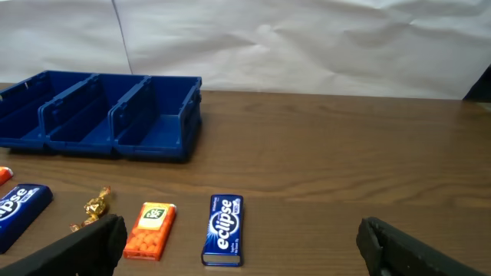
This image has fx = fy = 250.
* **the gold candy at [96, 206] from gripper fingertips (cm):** 26.0
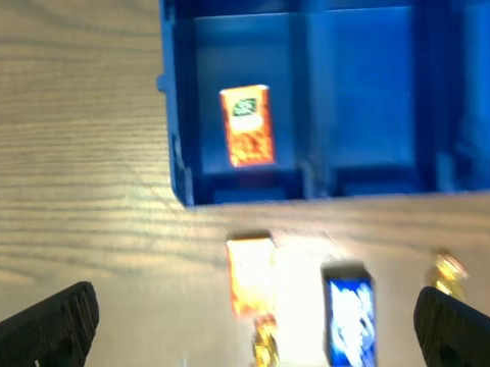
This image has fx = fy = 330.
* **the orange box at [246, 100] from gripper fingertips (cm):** 19.6
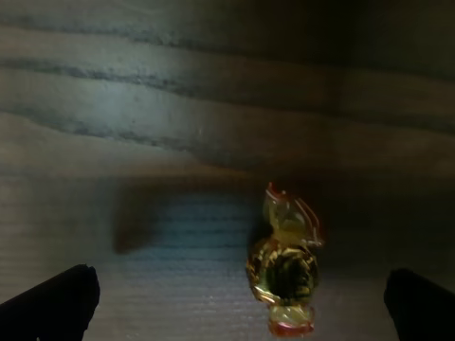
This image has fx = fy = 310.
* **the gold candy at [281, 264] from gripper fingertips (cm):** 1.2
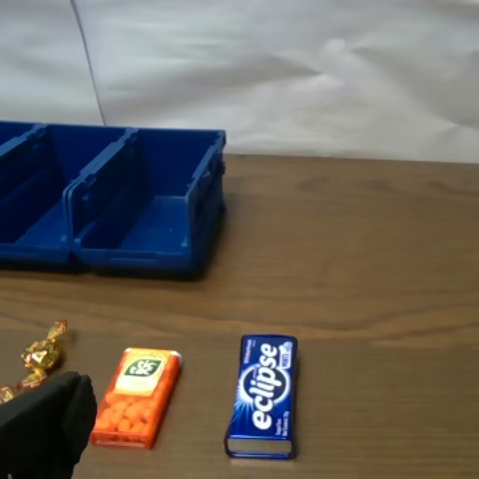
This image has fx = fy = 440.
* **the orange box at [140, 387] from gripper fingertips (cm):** 20.6
